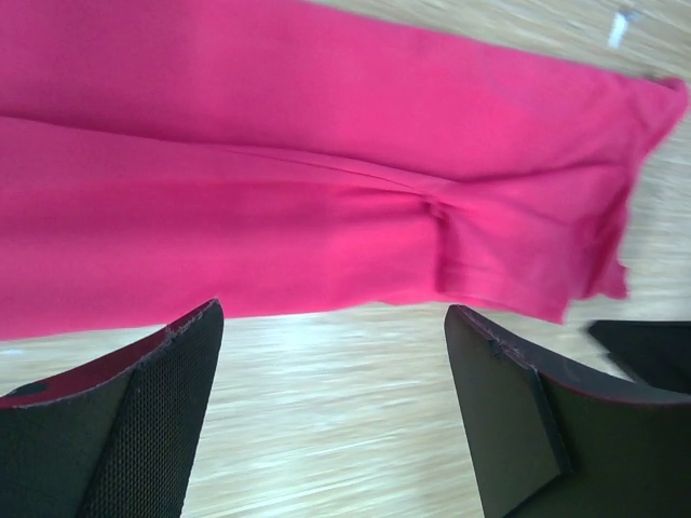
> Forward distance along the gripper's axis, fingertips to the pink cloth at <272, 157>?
Something like 11.7 centimetres.
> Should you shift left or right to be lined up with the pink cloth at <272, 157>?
Should be left.
